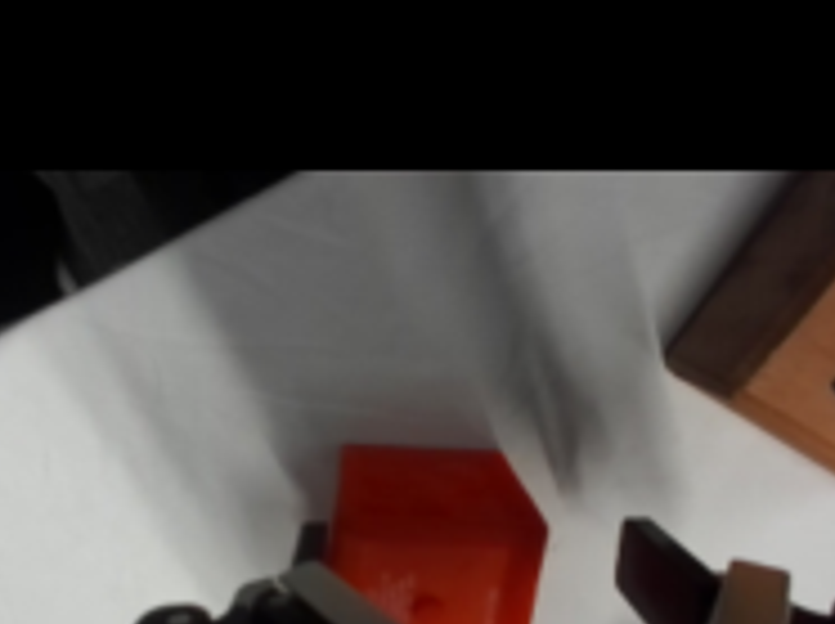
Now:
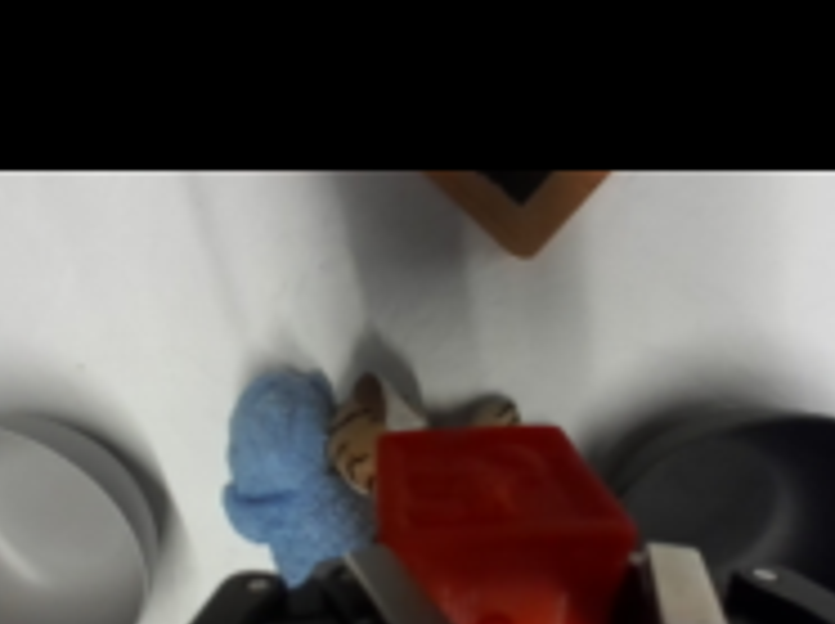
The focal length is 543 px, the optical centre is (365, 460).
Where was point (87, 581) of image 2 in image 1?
out of view
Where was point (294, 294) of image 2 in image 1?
hidden
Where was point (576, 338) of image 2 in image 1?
out of view
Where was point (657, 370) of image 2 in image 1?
out of view
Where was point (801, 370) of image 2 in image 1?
out of view
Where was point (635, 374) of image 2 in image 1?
out of view
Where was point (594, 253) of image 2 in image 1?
out of view
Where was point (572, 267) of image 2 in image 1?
out of view
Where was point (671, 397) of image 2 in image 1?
out of view
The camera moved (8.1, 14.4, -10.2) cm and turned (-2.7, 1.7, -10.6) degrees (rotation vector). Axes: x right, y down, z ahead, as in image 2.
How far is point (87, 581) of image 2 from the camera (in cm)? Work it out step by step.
Match in image 1: out of view, so can't triangulate
Depth by eye ≈ 38.4 cm
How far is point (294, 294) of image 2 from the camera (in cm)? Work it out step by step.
Match in image 1: hidden, so can't triangulate
Depth by eye ≈ 30.8 cm
